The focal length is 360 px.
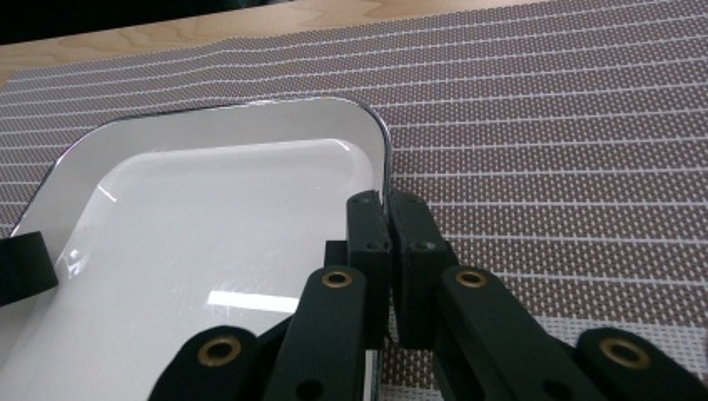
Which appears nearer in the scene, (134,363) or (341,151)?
(134,363)

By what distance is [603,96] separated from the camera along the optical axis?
0.454 ft

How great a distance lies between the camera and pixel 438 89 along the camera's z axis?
6.35 inches

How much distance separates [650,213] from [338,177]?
0.102 m

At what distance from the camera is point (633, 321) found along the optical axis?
3.92 inches

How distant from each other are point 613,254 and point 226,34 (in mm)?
233

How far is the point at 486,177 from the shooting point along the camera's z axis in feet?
0.437

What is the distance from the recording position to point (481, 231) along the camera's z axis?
0.404 feet

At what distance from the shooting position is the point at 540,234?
118mm

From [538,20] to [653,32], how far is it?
0.146ft

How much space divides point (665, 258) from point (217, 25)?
25.8 centimetres

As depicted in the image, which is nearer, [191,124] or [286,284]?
[286,284]

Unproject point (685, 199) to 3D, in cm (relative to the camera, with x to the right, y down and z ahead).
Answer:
(10.4, 0.0, 11.2)

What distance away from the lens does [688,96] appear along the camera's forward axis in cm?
13.0

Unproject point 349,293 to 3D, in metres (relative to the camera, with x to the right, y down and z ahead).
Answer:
(-0.001, 0.017, 0.065)

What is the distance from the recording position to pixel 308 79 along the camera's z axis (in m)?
0.186

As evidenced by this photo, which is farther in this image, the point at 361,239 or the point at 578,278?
the point at 578,278

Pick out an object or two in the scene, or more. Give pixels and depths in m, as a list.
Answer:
- tray [207, 208]: 0.148 m
